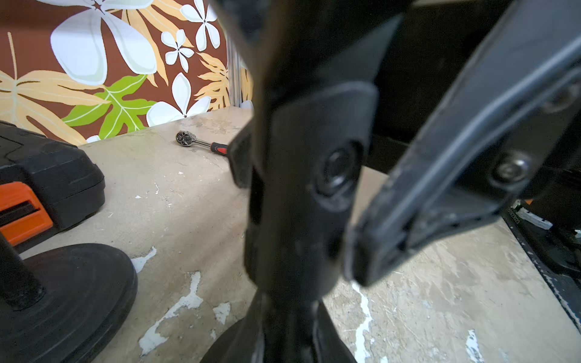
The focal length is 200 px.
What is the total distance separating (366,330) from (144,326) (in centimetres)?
17.1

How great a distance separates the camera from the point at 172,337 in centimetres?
14.8

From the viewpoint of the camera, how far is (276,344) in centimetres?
6.0

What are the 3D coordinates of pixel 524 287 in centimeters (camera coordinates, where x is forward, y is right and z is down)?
(20.8, 24.3, 10.5)

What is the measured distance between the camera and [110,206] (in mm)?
253

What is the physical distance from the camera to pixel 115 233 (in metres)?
0.221

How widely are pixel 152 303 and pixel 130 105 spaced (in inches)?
19.17

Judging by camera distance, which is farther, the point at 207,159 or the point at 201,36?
the point at 201,36

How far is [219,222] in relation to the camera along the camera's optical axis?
0.246 metres

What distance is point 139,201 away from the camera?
0.872ft

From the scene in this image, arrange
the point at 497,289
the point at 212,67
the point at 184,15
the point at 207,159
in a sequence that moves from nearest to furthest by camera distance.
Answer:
the point at 497,289 < the point at 207,159 < the point at 184,15 < the point at 212,67

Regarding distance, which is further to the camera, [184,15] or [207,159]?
[184,15]

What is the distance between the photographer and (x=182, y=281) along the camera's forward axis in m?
0.183

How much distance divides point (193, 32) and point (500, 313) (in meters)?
0.795

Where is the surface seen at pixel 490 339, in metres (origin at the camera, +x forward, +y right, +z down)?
(0.165, 0.165, 0.123)

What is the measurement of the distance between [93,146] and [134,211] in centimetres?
24.6

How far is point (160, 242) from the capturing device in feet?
0.704
